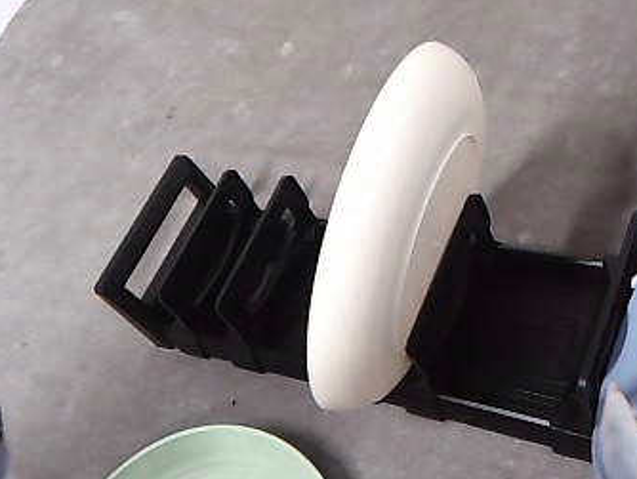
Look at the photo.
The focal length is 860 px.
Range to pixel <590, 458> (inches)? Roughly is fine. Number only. 18
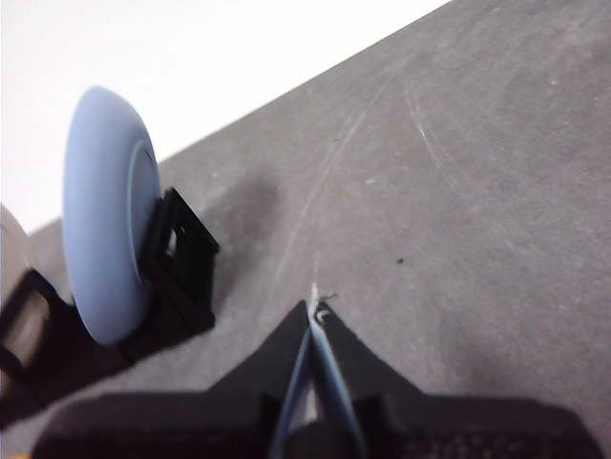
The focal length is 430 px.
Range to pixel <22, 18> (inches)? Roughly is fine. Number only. 25
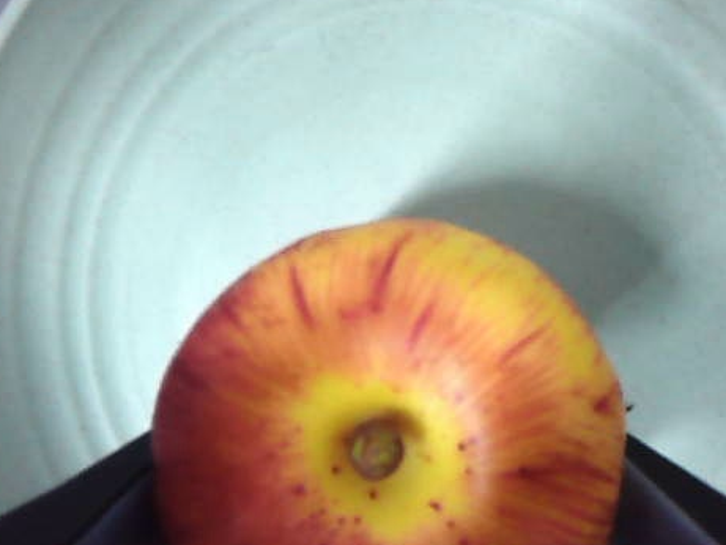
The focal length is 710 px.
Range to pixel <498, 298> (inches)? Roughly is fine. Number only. 4
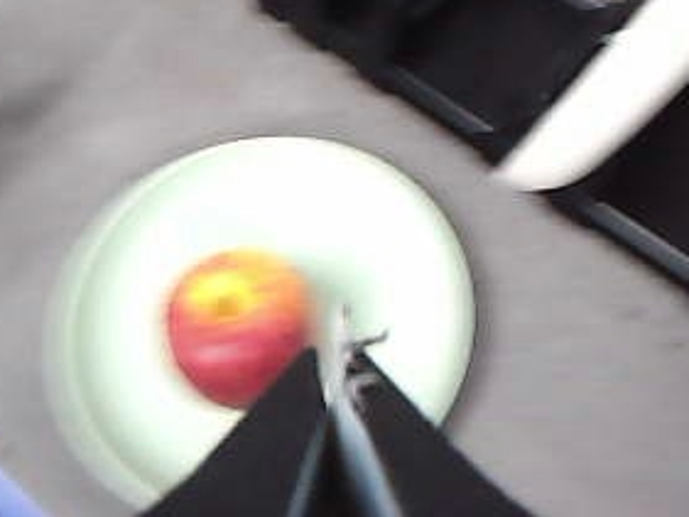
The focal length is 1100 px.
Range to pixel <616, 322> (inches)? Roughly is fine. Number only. 22
